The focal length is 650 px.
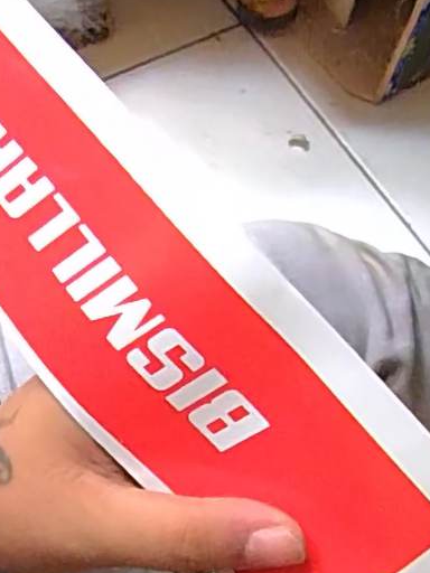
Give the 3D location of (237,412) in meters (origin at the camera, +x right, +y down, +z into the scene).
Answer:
(0.006, 0.031, 0.159)

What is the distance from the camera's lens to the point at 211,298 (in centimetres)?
15.6

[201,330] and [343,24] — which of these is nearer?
[201,330]

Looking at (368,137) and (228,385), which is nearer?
(228,385)

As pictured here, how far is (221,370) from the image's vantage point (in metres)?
0.158

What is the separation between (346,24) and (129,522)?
2.003 ft

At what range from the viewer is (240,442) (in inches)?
6.30

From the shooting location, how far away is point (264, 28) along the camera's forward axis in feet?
2.223

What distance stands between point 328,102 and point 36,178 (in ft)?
1.685

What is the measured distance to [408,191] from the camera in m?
0.612

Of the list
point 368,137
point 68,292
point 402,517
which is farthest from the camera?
point 368,137

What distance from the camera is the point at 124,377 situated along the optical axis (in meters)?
0.164

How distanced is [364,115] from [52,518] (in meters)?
0.558

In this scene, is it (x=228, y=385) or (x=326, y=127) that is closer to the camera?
(x=228, y=385)

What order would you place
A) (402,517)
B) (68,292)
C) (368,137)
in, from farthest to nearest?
(368,137) → (68,292) → (402,517)

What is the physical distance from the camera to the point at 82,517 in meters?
0.156

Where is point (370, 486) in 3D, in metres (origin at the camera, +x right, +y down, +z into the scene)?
(0.036, 0.047, 0.148)

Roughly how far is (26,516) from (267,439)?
0.209ft

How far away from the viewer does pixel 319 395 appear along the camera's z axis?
0.499ft

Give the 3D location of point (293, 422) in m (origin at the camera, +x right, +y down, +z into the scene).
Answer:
(0.019, 0.033, 0.155)

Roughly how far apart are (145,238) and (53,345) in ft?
0.122

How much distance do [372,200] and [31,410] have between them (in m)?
0.484

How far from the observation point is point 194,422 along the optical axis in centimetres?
16.2
